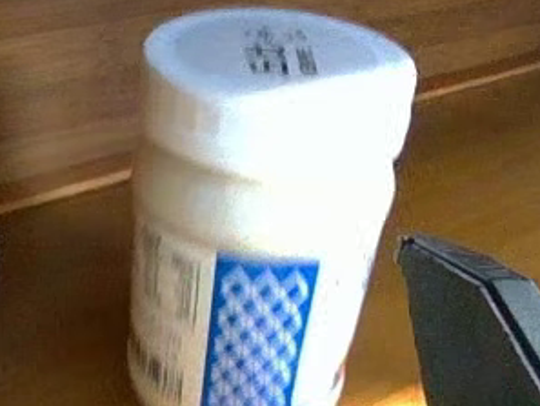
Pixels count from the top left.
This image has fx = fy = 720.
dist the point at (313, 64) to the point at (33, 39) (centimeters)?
12.5

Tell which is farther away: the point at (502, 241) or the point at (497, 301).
point at (502, 241)

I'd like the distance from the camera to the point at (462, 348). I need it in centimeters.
9.9

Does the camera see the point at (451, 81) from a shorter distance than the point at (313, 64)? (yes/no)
No

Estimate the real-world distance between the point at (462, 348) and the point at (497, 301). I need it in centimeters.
0.8

